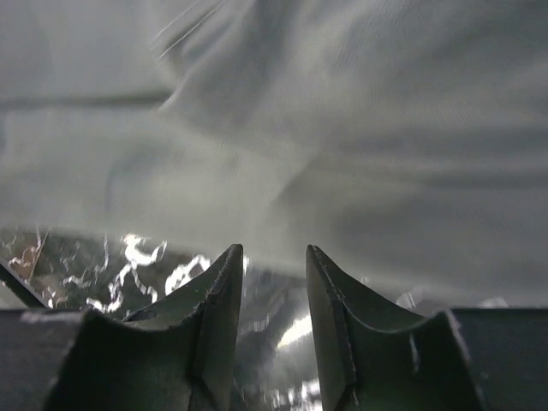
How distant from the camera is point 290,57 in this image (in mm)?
147

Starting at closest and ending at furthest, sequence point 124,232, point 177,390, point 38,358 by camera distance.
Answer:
1. point 38,358
2. point 177,390
3. point 124,232

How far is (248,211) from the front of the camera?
193mm

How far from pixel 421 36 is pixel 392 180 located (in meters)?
0.058

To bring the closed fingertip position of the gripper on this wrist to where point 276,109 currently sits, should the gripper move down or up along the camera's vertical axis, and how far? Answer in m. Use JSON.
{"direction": "up", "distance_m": 0.067}

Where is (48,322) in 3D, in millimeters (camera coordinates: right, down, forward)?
(-23, 11, 33)

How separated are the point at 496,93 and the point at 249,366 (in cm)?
23.3

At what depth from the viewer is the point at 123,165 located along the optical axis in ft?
0.721

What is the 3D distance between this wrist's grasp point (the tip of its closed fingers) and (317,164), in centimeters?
4.8

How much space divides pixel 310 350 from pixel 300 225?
0.093 metres

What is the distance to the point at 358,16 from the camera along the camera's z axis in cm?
13.0

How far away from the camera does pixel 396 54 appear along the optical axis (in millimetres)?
130

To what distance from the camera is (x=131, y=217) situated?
0.238 m

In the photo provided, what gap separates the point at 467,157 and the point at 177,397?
0.434 feet

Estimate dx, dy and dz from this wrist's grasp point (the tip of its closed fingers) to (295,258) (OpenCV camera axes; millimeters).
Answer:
(12, 9, 44)

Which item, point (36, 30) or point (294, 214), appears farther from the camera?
point (36, 30)

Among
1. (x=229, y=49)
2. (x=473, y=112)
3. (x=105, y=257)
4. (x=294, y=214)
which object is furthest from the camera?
(x=105, y=257)

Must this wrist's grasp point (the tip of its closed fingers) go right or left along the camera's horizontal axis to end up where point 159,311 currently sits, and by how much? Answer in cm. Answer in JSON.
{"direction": "left", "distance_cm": 2.6}

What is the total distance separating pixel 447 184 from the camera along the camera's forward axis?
5.59 inches

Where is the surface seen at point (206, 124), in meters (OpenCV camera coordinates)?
(-0.038, -0.045, 0.179)

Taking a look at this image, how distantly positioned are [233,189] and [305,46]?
8.4 centimetres

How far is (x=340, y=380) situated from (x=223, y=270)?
53mm

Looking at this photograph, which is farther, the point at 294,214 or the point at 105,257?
the point at 105,257

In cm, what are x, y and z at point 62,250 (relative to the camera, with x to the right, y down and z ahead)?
(-19.2, 3.7, 29.8)

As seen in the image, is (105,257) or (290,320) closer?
(290,320)

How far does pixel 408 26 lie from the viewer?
0.124 m

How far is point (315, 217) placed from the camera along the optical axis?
17.6 centimetres
